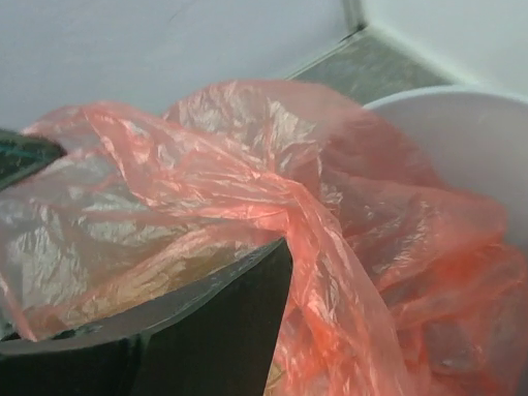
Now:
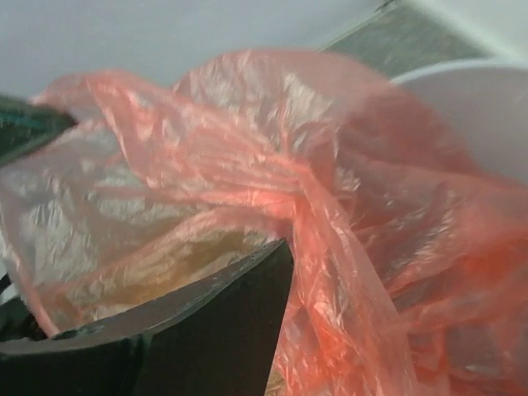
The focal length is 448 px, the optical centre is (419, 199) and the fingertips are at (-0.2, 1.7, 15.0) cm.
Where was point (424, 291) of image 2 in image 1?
[403, 291]
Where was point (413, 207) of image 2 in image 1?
[390, 217]
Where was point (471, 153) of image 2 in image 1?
[437, 171]
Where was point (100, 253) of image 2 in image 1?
[90, 276]
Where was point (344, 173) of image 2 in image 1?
[328, 188]
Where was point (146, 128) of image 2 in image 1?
[142, 153]
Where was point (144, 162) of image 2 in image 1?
[141, 184]
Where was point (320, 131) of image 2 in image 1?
[305, 152]
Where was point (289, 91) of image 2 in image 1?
[275, 117]
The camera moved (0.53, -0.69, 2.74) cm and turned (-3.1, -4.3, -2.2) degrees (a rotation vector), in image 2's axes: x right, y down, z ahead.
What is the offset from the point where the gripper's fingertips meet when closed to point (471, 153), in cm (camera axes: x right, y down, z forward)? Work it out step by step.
In image 1: (437, 171)
Lens distortion: small
Without the rotation = (437, 171) rotated by (3.1, 4.3, 2.2) degrees = (473, 148)
Parallax in y = 148 - 153 = -5 px, too small to triangulate
Depth by eye ≈ 35.3 cm
Right of the camera = (x - centre x) · depth / focal length = (471 - 419) · 35.3 / 448 = 4.1 cm
Down from the camera = (y - centre y) · depth / focal length = (153 - 199) · 35.3 / 448 = -3.6 cm
Offset = (right, down, depth) - fingertips = (4.1, -3.6, 35.3) - (-0.2, 1.7, 15.0) = (4.3, -5.3, 20.3) cm
Between the fingers? no
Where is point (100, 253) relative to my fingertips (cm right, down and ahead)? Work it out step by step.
In image 1: (90, 276)
Lens distortion: small
Without the rotation = (90, 276) rotated by (3.1, 4.3, 2.2) degrees = (139, 237)
Parallax in x = 139 - 100 = 39 px
Pixels from centre = 139 - 419 = -280 px
Depth = (focal length · move right - pixels from centre · move ahead) / parallax = (448 · 0.53 - (-280) · 2.74) / 39 = (237.44 - (-767.2)) / 39 = 1004.64 / 39 = 25.8 cm
Right of the camera ≈ -18.5 cm
Down from the camera ≈ 3.2 cm
Offset = (right, down, depth) - fingertips = (-18.5, 3.2, 25.8) - (-0.2, 1.7, 15.0) = (-18.3, 1.5, 10.8) cm
Between the fingers? no
